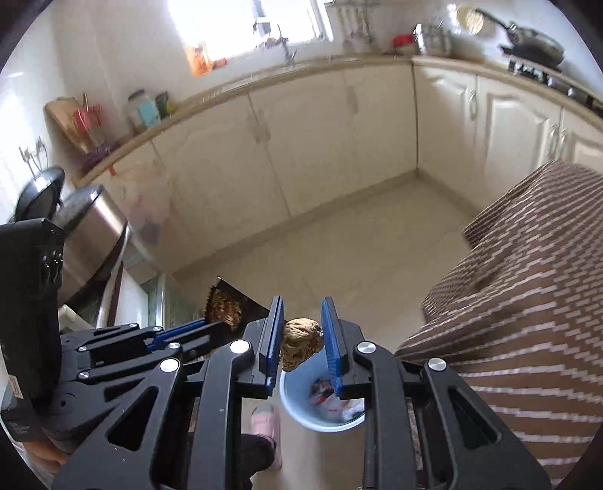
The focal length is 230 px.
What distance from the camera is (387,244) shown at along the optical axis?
1034 mm

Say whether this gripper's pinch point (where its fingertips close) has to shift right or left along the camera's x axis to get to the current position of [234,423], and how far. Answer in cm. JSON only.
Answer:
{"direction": "left", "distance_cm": 1.9}

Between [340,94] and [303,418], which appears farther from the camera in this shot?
[340,94]

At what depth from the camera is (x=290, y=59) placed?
3.351ft

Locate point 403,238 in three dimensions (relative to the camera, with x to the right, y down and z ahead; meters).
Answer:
(0.487, -0.032, 1.034)

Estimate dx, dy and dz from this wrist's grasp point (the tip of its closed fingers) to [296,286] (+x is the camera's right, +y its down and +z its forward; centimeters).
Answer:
(-2.3, 14.0, 86.4)

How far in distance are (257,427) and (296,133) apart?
3.653 feet

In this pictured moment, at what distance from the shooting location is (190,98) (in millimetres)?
1062

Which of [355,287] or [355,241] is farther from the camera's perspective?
[355,241]

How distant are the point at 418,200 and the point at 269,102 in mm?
937

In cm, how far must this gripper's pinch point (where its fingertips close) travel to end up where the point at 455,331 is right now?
14.4

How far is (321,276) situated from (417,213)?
24.71 inches

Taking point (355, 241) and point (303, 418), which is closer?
point (303, 418)

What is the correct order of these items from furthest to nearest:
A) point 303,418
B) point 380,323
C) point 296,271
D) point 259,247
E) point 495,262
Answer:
1. point 259,247
2. point 296,271
3. point 380,323
4. point 303,418
5. point 495,262

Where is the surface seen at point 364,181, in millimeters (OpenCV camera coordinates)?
(348, -353, 1208)

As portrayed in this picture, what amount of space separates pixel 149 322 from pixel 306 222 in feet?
2.980

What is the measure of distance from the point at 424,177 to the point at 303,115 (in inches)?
33.83

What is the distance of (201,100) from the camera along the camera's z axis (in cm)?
70.5

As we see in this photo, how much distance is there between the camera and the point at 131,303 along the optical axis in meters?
0.534

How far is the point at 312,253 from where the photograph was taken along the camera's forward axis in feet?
3.610

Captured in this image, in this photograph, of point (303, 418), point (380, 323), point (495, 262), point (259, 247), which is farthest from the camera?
point (259, 247)

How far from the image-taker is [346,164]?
1.103m

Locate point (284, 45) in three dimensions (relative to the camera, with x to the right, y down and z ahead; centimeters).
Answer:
(-9.7, -115.8, 97.6)

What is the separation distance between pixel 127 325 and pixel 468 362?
27.3 cm

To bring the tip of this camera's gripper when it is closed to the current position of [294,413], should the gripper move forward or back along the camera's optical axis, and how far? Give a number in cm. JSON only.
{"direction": "forward", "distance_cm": 28.2}

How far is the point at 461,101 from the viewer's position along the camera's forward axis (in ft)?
2.317

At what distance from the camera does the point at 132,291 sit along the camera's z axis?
0.570m
